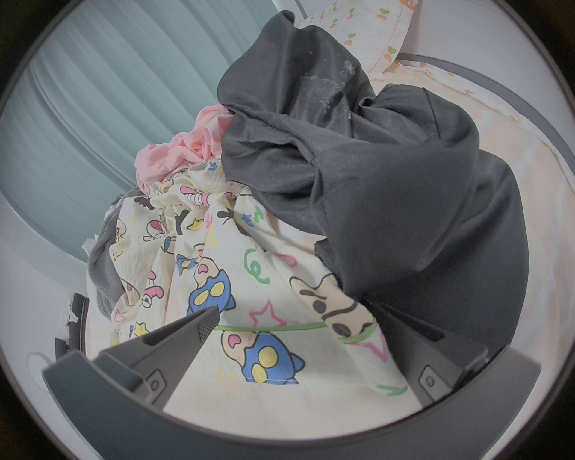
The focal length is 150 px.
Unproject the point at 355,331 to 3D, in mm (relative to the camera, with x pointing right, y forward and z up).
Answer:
(28, 54, -42)

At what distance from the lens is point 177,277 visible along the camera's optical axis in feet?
0.471

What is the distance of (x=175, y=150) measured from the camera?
169 millimetres

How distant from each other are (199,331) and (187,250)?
98 mm

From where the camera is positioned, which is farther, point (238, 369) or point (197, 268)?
point (197, 268)

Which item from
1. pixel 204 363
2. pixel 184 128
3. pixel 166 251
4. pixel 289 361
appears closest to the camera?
pixel 289 361

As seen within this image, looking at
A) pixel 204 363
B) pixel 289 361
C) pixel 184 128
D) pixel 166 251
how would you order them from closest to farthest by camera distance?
1. pixel 289 361
2. pixel 204 363
3. pixel 166 251
4. pixel 184 128

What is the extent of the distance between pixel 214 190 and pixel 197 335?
11.4cm

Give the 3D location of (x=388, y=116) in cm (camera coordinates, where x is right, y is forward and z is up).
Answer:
(6.3, 7.2, 7.0)

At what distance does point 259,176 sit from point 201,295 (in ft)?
0.332

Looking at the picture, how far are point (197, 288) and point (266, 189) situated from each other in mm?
99

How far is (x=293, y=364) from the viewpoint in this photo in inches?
2.69

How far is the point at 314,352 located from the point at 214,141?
0.691ft

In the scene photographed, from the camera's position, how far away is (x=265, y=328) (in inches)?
3.28

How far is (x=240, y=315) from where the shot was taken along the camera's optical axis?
3.65 inches

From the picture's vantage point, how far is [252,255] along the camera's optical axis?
9.4cm

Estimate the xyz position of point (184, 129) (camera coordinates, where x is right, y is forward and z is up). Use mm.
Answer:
(-743, 875, 732)

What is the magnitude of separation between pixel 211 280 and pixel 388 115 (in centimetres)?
17.0

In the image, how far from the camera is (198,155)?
6.35 inches

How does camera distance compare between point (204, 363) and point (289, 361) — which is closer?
point (289, 361)

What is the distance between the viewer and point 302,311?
79mm

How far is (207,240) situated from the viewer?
0.393 ft

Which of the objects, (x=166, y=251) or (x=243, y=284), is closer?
(x=243, y=284)
